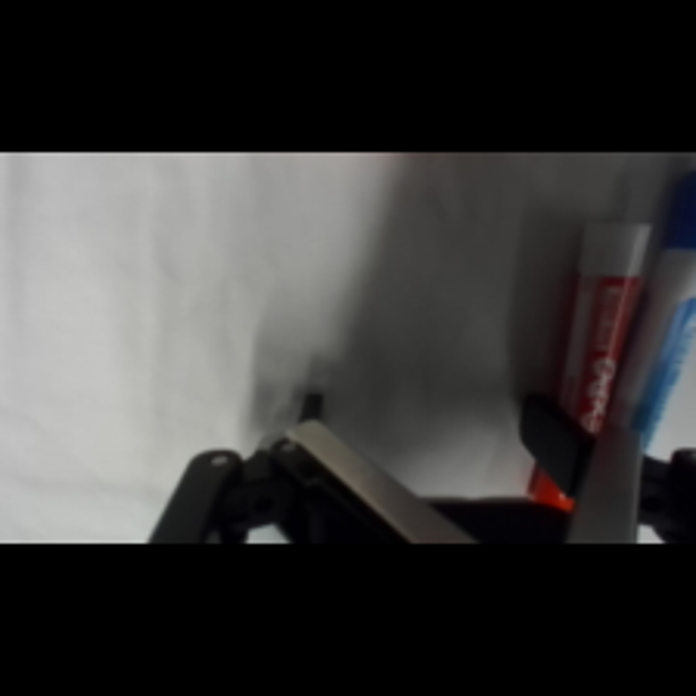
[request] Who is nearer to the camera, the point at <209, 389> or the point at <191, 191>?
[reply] The point at <191, 191> is closer to the camera.
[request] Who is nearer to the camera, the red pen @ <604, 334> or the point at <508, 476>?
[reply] The red pen @ <604, 334> is closer to the camera.
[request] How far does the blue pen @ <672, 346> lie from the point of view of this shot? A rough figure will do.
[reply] 13 cm, roughly.
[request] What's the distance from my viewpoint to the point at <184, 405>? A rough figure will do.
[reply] 16 cm from the camera.
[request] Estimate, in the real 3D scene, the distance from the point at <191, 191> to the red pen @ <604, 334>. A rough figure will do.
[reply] The distance is about 15 cm.
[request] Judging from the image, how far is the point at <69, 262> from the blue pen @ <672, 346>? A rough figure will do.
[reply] Just about 22 cm.
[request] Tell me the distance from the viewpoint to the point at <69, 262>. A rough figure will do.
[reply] 14 cm.
